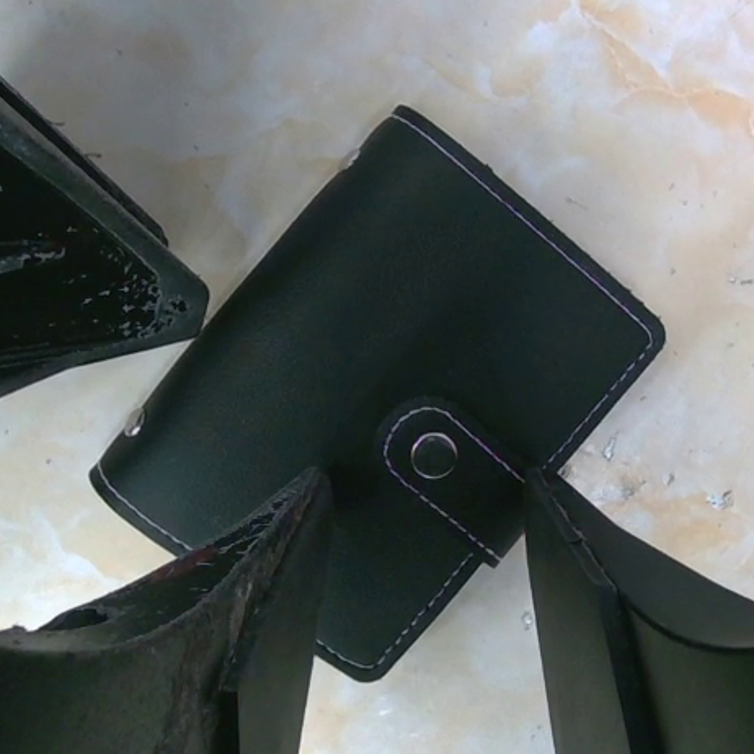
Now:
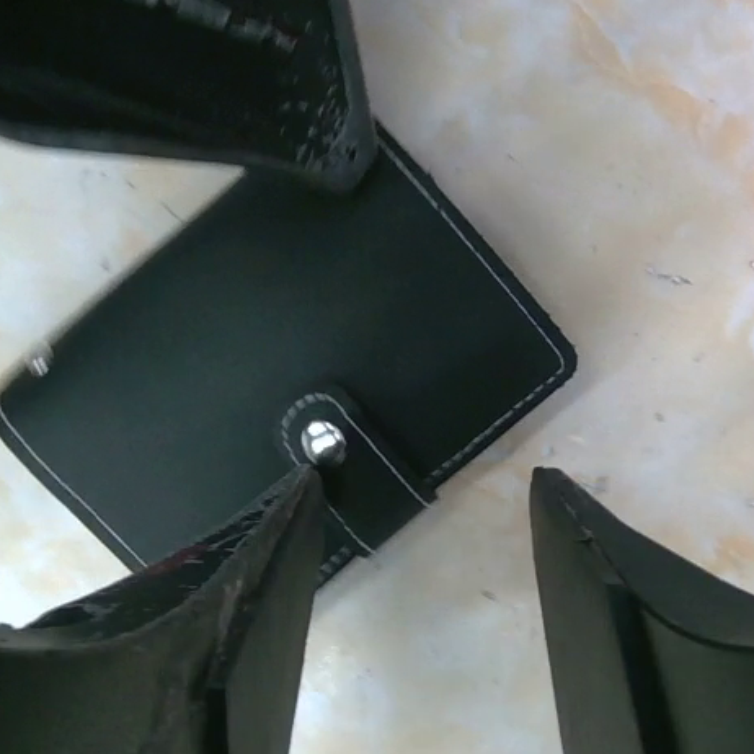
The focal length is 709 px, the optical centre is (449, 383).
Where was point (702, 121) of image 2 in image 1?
[753, 118]
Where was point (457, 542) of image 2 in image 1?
hidden
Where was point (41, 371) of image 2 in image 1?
moved
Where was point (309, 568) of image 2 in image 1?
on the gripper
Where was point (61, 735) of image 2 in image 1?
on the gripper
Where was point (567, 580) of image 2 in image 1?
on the gripper
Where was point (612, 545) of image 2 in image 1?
on the gripper
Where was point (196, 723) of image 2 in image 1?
on the gripper
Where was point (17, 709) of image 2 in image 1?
on the gripper
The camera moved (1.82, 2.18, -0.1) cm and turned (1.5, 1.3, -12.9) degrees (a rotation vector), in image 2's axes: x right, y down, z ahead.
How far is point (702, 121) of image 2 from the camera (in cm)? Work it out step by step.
Same point in image 1: (753, 118)
Lens distortion: small
Corrected for the turn = (753, 118) rotated by (-1.5, -1.3, 12.9) degrees = (780, 212)
Shift in y = 212 - 121 = 91 px
Pixels from centre = 212 - 383 = -171 px
Depth = (focal length × move down - pixels from centre × move ahead) / shift = (709 × 2.18 - (-171) × (-0.1)) / 91 = (1545.62 - 17.1) / 91 = 1528.52 / 91 = 16.8 cm
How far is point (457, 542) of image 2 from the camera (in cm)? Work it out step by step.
Same point in image 1: hidden, so can't triangulate
Estimated depth ≈ 17.4 cm
